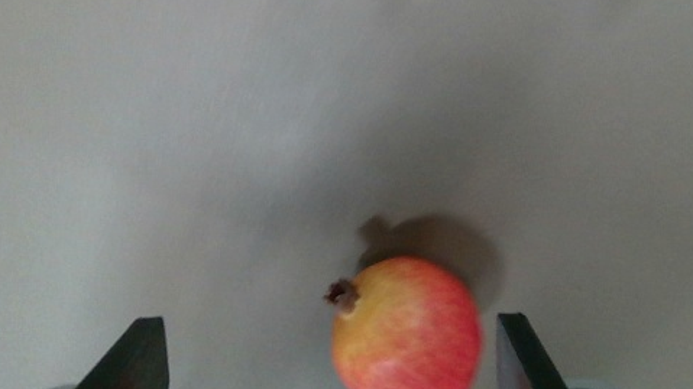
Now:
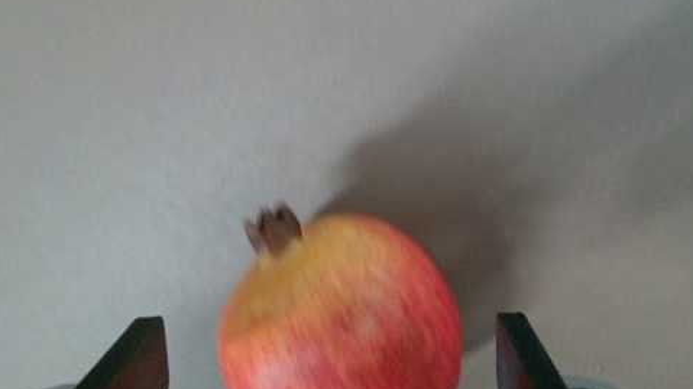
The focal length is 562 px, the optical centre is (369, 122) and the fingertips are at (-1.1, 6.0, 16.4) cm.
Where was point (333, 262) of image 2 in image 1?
[384, 312]
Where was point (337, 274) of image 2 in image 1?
[389, 318]
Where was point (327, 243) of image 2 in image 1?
[377, 299]
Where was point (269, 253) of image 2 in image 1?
[344, 313]
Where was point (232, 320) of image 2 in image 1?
[337, 358]
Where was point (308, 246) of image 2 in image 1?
[367, 304]
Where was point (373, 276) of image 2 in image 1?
[411, 312]
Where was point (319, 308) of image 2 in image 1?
[385, 342]
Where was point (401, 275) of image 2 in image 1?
[427, 304]
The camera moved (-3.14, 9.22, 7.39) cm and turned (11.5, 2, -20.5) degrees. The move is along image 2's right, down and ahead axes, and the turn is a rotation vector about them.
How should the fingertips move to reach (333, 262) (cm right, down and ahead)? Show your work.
Match in image 1: (384, 312)
Lens distortion: small
With the camera's turn undone = (384, 312) rotated by (-11.5, -2, 20.5) degrees = (270, 435)
Shift in y = 435 - 262 = 173 px
Pixels from centre = 435 - 122 = 313 px
Depth = (focal length × move down - pixels from centre × move ahead) / shift = (562 × 9.22 - 313 × 7.39) / 173 = (5181.64 - 2313.07) / 173 = 2868.57 / 173 = 16.6 cm
Right of the camera = (x - centre x) × depth / focal length = (333 - 369) × 16.6 / 562 = -1.1 cm
Down from the camera = (y - centre y) × depth / focal length = (262 - 122) × 16.6 / 562 = 4.1 cm
From the fingertips = (right, down, depth) - fingertips = (-1.1, 4.1, 16.6) - (-1.1, 6.0, 16.4) = (0.0, -1.9, 0.2) cm
Is that point where the fingertips would close? maybe
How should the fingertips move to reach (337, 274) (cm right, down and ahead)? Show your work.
Match in image 1: (389, 318)
Lens distortion: small
With the camera's turn undone = (389, 318) rotated by (-11.5, -2, 20.5) degrees = (273, 444)
Shift in y = 444 - 274 = 170 px
Pixels from centre = 444 - 122 = 322 px
Depth = (focal length × move down - pixels from centre × move ahead) / shift = (562 × 9.22 - 322 × 7.39) / 170 = (5181.64 - 2379.58) / 170 = 2802.06 / 170 = 16.5 cm
Right of the camera = (x - centre x) × depth / focal length = (337 - 369) × 16.5 / 562 = -0.9 cm
Down from the camera = (y - centre y) × depth / focal length = (274 - 122) × 16.5 / 562 = 4.5 cm
From the fingertips = (right, down, depth) - fingertips = (-0.9, 4.5, 16.5) - (-1.1, 6.0, 16.4) = (0.2, -1.5, 0.1) cm
Is that point where the fingertips would close? maybe
